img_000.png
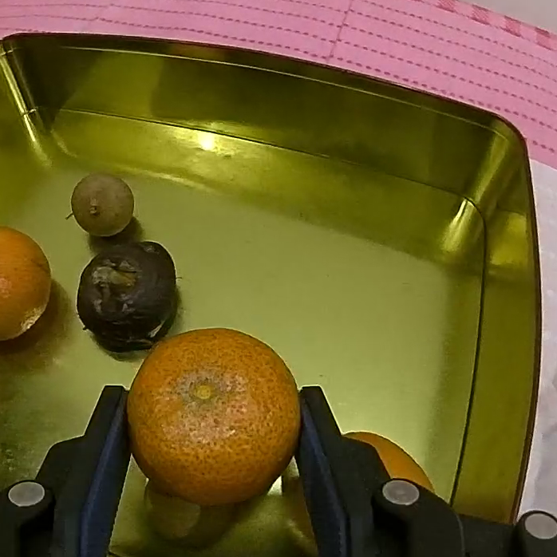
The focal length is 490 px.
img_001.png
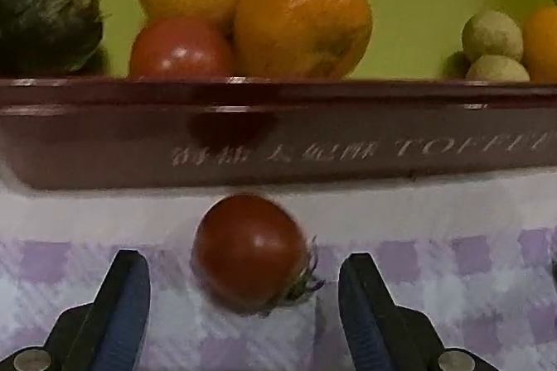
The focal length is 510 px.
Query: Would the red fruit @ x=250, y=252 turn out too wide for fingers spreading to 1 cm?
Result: Yes.
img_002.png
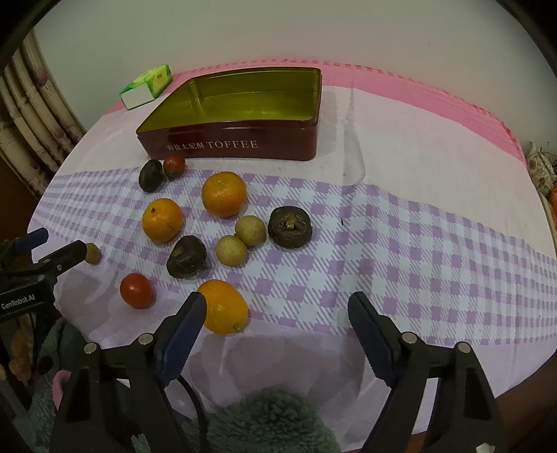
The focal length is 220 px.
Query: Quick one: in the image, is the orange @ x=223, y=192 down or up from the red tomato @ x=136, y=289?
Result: Up.
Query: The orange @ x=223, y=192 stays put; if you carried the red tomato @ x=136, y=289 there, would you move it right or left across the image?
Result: Right.
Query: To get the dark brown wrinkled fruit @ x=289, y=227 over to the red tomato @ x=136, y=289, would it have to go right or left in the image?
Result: Left.
